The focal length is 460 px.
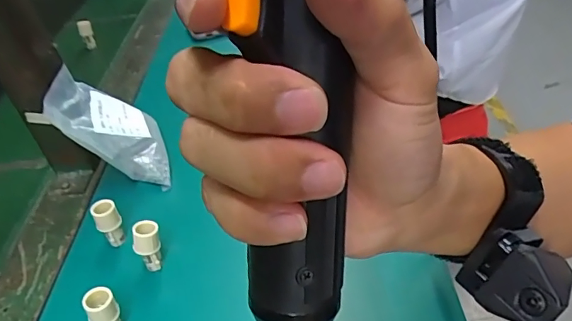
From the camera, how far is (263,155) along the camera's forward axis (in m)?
0.127

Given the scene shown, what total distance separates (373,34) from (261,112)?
0.035 m

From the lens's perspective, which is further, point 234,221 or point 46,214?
point 46,214

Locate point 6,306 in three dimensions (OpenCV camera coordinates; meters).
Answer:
(-0.212, 0.111, 0.351)

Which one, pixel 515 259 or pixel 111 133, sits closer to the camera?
pixel 515 259

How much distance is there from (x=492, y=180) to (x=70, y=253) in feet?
1.064

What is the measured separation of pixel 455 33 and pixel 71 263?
2.369 feet

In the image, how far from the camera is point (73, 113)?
1.363 feet

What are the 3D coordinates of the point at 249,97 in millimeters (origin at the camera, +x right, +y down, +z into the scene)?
(-10, -16, 121)

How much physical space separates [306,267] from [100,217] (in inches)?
10.71

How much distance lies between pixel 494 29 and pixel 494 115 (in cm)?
89.7

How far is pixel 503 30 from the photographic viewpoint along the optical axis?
2.648ft

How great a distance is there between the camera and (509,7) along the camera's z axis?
2.599ft

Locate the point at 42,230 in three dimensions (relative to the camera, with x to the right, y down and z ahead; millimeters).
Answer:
(-217, 63, 413)

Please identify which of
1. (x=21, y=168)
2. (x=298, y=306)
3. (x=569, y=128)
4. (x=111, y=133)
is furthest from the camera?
(x=21, y=168)

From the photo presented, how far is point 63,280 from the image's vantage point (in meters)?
0.361

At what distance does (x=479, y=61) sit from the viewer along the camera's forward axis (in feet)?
2.692

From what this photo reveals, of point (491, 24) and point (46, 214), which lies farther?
point (491, 24)

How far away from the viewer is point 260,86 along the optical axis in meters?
0.121

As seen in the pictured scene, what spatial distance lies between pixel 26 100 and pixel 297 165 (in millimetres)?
367

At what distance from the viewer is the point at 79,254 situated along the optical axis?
0.380 metres

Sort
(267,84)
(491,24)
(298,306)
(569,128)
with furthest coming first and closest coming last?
(491,24)
(569,128)
(298,306)
(267,84)

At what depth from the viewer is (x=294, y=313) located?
149 millimetres
